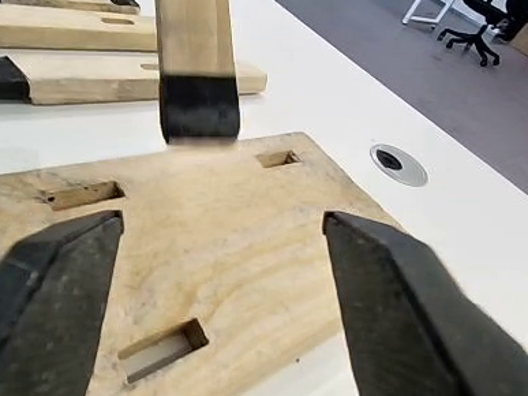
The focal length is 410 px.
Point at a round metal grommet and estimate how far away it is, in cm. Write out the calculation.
Location: (399, 165)
Edge pixels: (372, 149), (426, 181)
Apparent span = sqrt((426 - 372)^2 + (181 - 149)^2) = 63 px
Physical span ≈ 5.6 cm
Distance = focal length * physical span / apparent span = 410 * 5.6 / 63 = 36.4 cm
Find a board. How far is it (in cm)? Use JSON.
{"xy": [223, 266], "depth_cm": 19.9}
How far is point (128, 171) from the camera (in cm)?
22.6
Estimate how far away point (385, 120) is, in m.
0.44
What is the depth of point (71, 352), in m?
0.07
